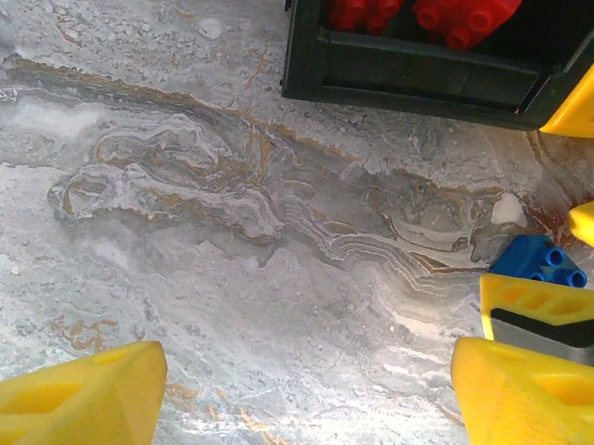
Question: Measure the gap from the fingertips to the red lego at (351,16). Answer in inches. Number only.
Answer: 5.5

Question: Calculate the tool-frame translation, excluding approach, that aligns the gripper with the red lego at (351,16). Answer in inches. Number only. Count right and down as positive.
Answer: (0.7, -3.3)

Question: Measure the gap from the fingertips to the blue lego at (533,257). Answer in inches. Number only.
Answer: 5.5

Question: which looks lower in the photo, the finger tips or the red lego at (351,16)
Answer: the finger tips

